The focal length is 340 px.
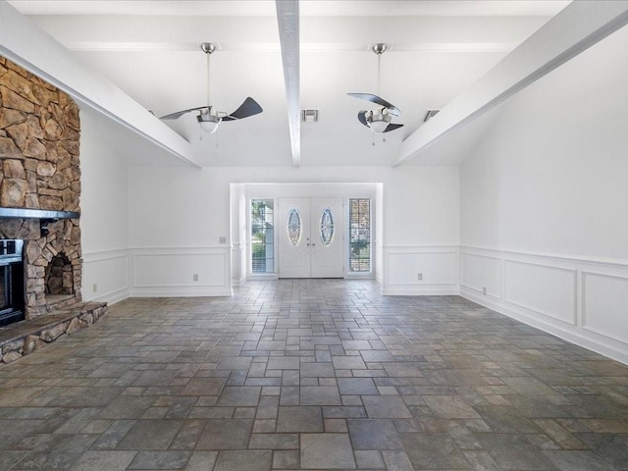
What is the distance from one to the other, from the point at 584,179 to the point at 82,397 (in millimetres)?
4918

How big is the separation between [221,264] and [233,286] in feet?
4.45

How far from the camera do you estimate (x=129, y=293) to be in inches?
238

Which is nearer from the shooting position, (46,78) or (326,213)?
(46,78)

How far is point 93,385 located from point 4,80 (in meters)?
3.14

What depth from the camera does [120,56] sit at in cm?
408

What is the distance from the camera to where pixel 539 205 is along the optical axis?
4109 millimetres

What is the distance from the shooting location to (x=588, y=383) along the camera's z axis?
269cm

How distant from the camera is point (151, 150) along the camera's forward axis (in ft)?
18.2

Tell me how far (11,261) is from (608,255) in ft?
19.9

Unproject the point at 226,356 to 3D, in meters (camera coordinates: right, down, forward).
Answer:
(-0.86, 1.19, 3.29)

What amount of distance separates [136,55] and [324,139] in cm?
284

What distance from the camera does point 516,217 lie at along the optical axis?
14.9 ft

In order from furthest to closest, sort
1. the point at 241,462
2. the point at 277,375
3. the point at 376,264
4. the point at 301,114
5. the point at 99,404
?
the point at 376,264 > the point at 301,114 > the point at 277,375 > the point at 99,404 > the point at 241,462

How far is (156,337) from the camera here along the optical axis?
12.8 ft

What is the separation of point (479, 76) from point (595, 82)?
1.42 meters

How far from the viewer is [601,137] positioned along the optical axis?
324cm

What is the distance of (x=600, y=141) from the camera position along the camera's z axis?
325 centimetres

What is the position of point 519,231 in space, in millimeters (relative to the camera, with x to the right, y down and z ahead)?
(2753, -59, 4500)

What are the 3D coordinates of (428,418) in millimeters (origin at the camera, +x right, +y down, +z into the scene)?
(753, 1205, 2213)

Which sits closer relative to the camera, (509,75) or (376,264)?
(509,75)

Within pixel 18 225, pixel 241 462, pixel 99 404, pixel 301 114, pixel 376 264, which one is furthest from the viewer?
pixel 376 264

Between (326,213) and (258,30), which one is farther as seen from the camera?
(326,213)
